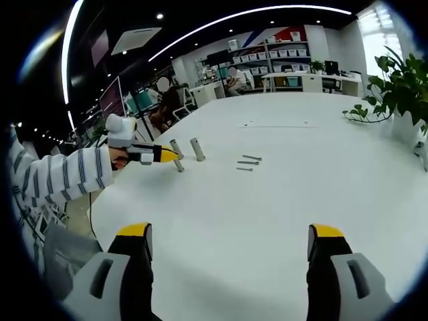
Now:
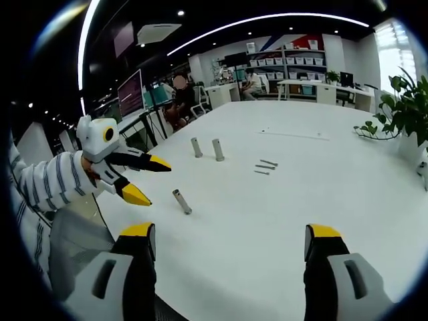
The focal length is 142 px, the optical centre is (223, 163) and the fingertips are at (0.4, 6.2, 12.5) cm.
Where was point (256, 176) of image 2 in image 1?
[239, 173]
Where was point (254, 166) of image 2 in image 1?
[236, 162]
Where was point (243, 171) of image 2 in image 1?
[226, 169]
